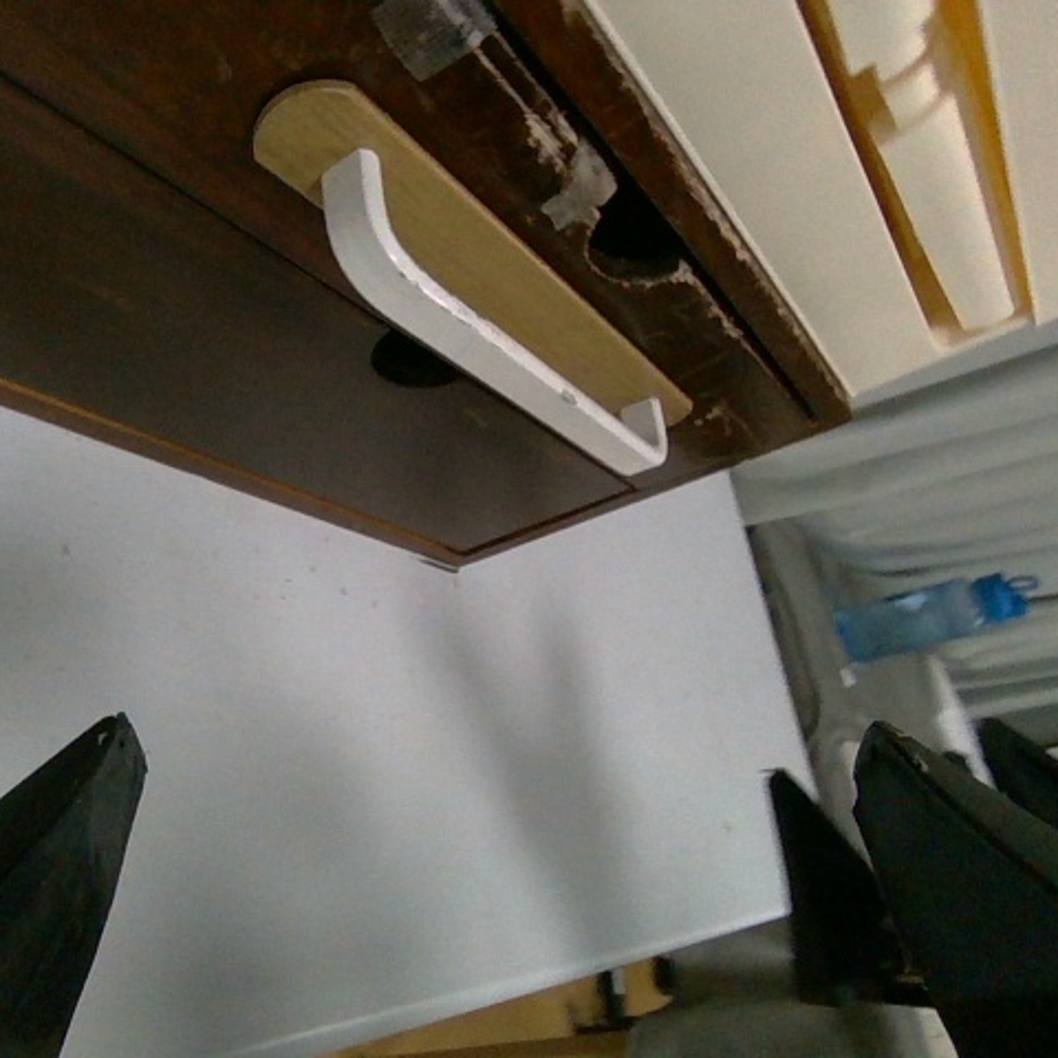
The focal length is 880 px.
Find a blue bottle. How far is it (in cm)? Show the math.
Pixel: (931, 620)
Endpoints: (932, 584), (947, 642)
Span in the image = sqrt((947 - 932)^2 + (642 - 584)^2) = 60 px
Actual span ≈ 6.2 cm
Distance = focal length * actual span / span in the image = 880 * 6.2 / 60 = 90.9 cm
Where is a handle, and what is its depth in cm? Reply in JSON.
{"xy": [468, 333], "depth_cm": 22.1}
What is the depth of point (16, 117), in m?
0.18
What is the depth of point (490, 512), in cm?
41.7
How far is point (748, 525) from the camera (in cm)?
91.8
